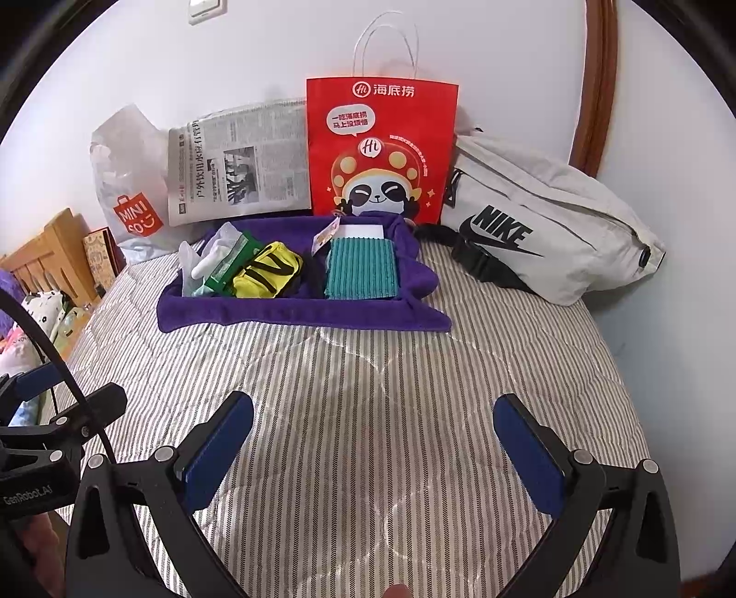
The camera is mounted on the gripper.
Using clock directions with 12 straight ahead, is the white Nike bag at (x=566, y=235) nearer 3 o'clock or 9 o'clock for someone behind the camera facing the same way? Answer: 3 o'clock
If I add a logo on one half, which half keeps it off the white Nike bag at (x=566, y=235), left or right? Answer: left
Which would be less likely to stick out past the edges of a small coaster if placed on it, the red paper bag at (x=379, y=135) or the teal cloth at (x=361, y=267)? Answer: the teal cloth
